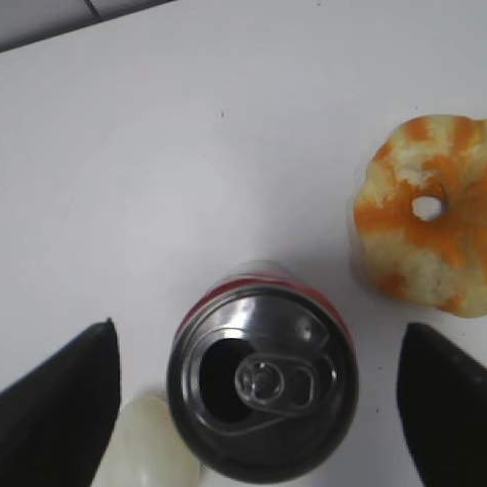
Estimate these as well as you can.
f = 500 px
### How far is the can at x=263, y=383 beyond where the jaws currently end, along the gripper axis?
1.3 cm.

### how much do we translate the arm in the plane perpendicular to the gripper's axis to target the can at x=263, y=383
0.2 cm right, 1.7 cm down.

